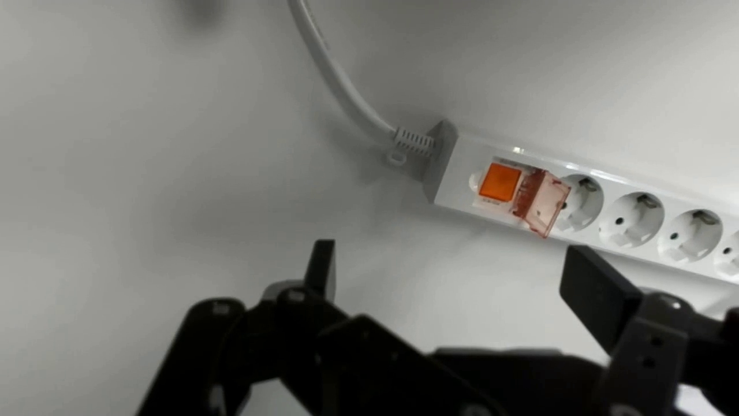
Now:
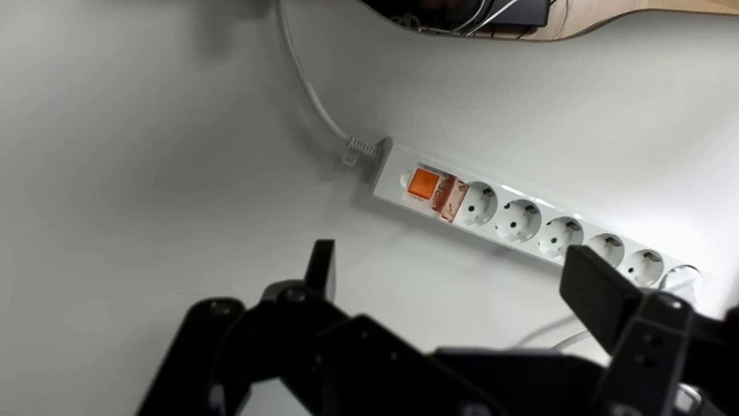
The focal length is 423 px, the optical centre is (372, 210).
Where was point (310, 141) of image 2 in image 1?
[343, 137]
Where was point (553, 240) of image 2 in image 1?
[673, 236]
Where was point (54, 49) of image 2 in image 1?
[4, 52]
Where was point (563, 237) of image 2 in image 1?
[688, 230]
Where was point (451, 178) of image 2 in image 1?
[539, 172]
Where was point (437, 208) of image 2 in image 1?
[520, 212]
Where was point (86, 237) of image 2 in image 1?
[90, 274]
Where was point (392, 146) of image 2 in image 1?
[456, 138]
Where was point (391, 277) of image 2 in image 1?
[457, 292]
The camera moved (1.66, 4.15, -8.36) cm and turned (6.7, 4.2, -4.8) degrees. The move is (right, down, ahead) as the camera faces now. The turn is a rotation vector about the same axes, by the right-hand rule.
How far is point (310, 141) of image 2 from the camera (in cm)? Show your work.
Same point in image 1: (343, 137)
Lens distortion: small
With the camera's turn undone = (343, 137) rotated by (-6.7, -4.2, 4.8) degrees = (316, 183)
Disparity in y = 183 - 141 = 42 px
Pixels from centre = 183 - 210 = -27 px
Depth = (focal length * move down - pixels from centre * move ahead) / disparity = (423 * 4.15 - (-27) * (-8.36)) / 42 = (1755.45 - 225.72) / 42 = 1529.73 / 42 = 36.4 cm
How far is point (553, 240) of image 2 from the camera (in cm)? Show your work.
Same point in image 1: (673, 236)
Lens distortion: small
With the camera's turn undone = (673, 236) rotated by (-6.7, -4.2, 4.8) degrees = (628, 307)
Disparity in x = 628 - 553 = 75 px
Pixels from centre = 628 - 372 = 256 px
Depth = (focal length * move right - pixels from centre * move ahead) / disparity = (423 * 1.66 - 256 * (-8.36)) / 75 = (702.18 - (-2140.16)) / 75 = 2842.34 / 75 = 37.9 cm
